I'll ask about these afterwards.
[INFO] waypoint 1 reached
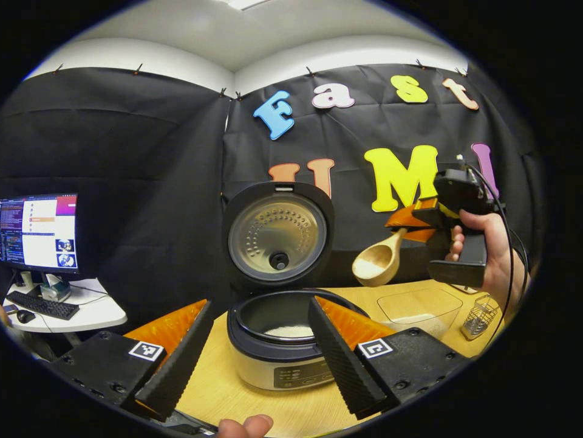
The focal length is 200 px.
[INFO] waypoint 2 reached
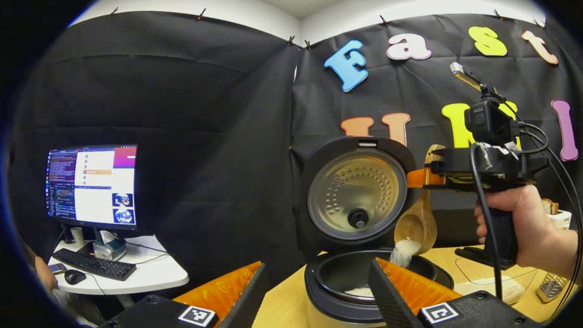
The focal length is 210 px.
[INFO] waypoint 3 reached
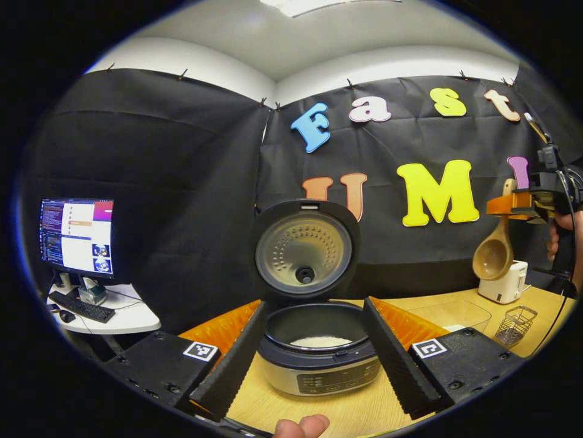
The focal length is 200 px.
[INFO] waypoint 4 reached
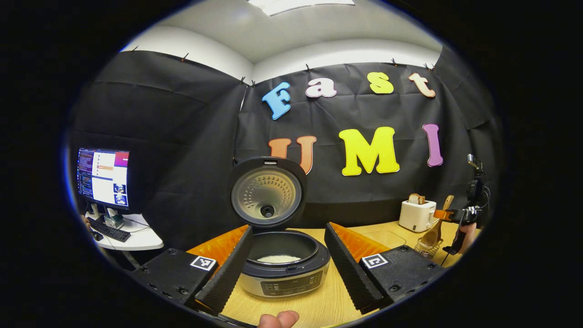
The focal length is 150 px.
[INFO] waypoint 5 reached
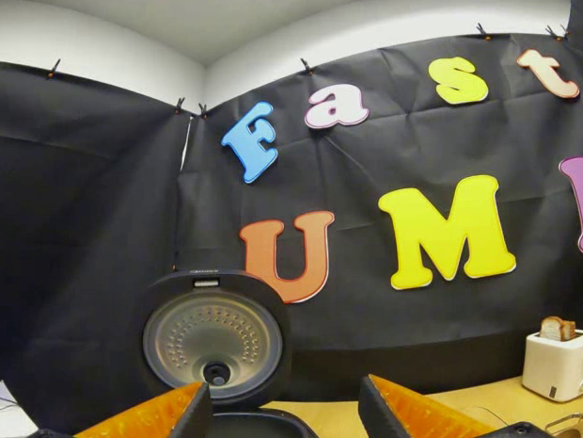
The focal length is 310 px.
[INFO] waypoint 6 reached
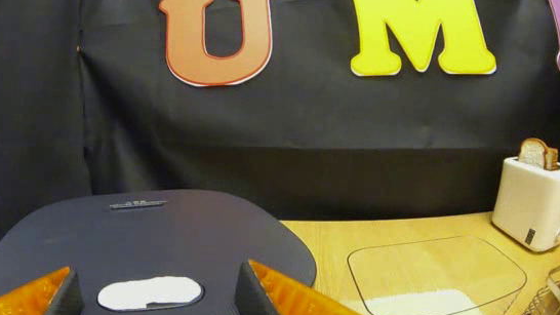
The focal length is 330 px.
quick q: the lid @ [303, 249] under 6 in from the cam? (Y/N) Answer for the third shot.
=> N
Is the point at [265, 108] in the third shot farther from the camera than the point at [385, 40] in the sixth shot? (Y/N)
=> Y
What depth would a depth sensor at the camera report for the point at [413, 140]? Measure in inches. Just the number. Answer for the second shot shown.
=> 27.0
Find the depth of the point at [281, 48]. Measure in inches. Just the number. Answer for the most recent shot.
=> 26.5
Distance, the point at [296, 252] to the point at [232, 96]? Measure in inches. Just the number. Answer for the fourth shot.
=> 47.7
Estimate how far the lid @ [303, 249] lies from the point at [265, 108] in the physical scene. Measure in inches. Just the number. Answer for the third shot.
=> 46.8
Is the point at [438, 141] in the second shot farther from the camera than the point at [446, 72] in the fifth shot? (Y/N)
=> N
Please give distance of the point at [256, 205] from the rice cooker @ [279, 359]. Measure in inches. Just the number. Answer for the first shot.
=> 9.9
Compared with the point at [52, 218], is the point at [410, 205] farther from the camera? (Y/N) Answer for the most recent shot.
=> Y
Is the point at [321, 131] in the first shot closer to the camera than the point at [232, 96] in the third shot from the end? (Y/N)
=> Y
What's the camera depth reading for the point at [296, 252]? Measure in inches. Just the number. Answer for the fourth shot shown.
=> 13.4
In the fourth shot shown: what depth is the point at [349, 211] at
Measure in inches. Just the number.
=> 27.4
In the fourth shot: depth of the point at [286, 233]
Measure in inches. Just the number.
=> 14.4
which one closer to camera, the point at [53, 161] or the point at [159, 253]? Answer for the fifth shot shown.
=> point at [53, 161]
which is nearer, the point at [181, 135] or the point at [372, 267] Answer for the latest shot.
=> point at [372, 267]
